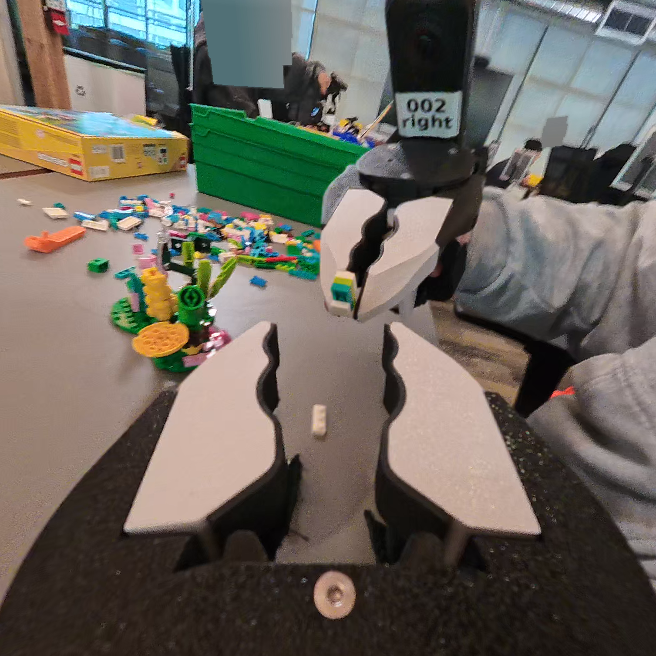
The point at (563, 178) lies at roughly 105.6in from the camera.
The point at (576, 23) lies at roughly 202.1in from the camera.
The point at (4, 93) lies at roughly 153.1in from the camera.
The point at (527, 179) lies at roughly 146.3in from the camera.
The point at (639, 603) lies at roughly 1.9in from the camera.
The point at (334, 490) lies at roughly 7.4in from the camera.
